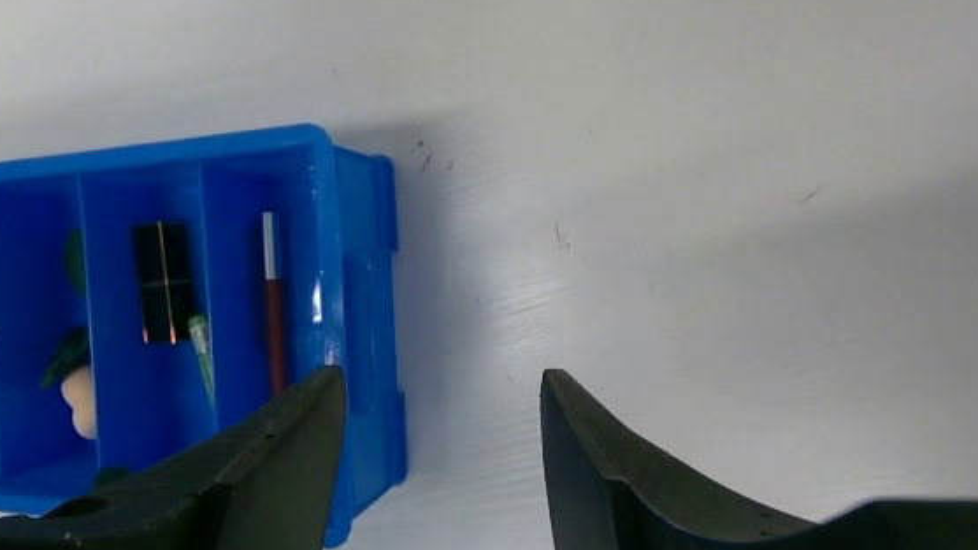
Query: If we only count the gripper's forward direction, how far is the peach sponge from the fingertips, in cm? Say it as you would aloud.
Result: fourteen centimetres
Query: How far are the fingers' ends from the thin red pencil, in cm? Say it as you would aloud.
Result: twenty-eight centimetres
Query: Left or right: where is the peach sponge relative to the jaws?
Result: left
